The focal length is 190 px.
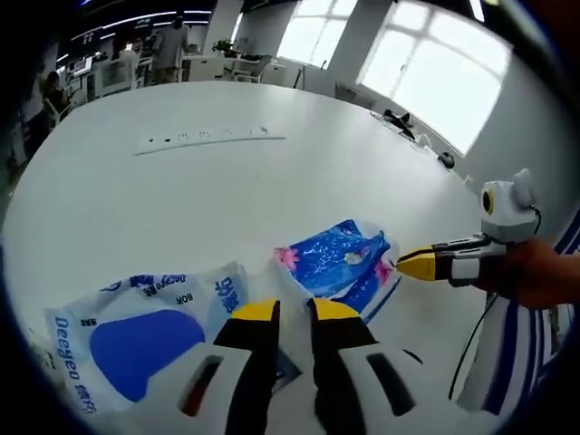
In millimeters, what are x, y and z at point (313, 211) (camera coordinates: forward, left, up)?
(247, -23, 6)

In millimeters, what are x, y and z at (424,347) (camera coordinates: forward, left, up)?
(149, -156, -160)

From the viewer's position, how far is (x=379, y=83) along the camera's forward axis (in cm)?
200.0

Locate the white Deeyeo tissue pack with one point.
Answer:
[136, 331]

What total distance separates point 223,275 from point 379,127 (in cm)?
100.9

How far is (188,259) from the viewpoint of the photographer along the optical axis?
0.500 ft

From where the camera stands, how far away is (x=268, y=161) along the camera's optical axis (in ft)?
0.961

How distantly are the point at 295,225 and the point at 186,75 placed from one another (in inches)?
118.37

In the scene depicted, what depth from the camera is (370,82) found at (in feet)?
6.886

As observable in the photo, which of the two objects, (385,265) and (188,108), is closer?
(385,265)

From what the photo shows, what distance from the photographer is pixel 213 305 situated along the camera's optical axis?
0.126 metres

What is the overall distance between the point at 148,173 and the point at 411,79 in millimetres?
2761

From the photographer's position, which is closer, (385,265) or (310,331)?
(310,331)

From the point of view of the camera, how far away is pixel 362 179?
354 mm

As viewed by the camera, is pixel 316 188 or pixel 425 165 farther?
pixel 425 165

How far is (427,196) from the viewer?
44.5 cm

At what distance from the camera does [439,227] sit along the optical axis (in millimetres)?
350

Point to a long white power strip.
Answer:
[208, 138]

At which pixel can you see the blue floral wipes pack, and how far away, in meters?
(335, 263), 0.191 meters

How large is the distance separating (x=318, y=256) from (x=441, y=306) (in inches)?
8.52
